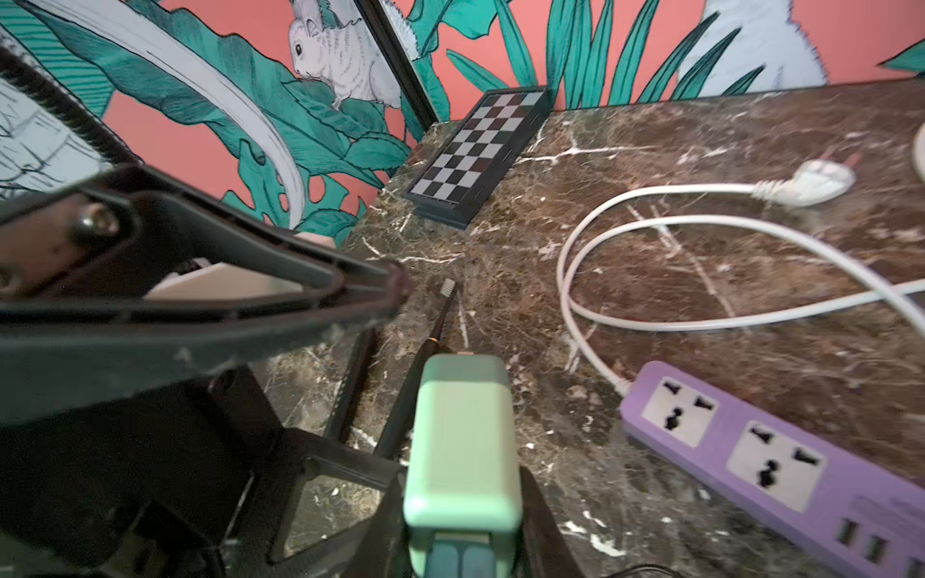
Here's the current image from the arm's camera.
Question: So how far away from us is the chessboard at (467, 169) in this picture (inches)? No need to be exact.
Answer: 19 inches

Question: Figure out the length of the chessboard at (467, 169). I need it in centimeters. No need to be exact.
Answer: 25 centimeters

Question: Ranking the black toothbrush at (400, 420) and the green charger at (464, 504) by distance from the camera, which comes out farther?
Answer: the black toothbrush

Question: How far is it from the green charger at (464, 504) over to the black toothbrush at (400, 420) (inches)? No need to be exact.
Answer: 11 inches

